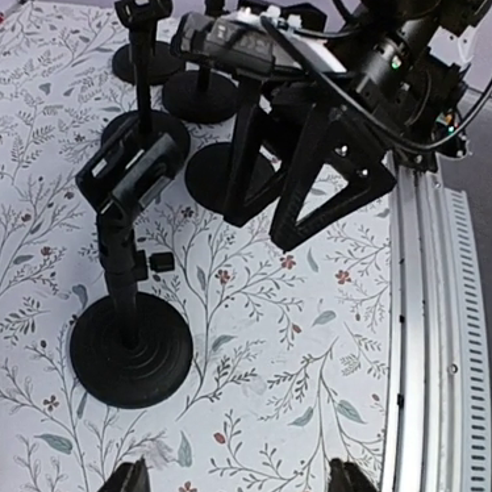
<question>What left-right shift would put the TCP in line with the round-foot stand at column 140, row 376? No need to be exact.</question>
<answer>8 centimetres to the left</answer>
<question>How far ahead of the fingertips, in the direction they point, is the round-foot stand at column 140, row 376? No need to be exact.</question>
<answer>Approximately 23 centimetres</answer>
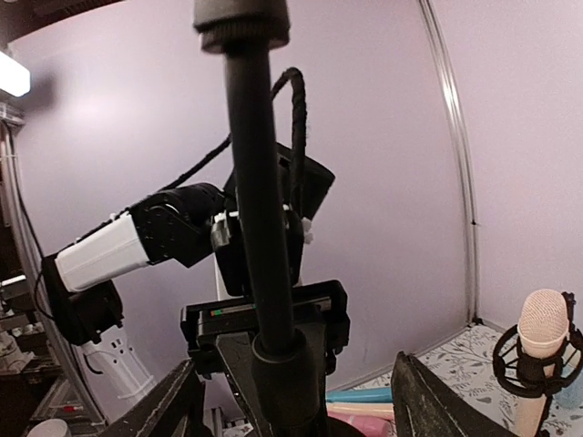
<question>What left-right shift would put the TCP in line with the beige microphone at column 543, row 323? No need to be exact.</question>
<answer>20 centimetres to the right</answer>
<question>How far ahead of the fingertips, in the direction they point, is the beige microphone at column 543, row 323? No need to be exact.</question>
<answer>Approximately 7 centimetres</answer>
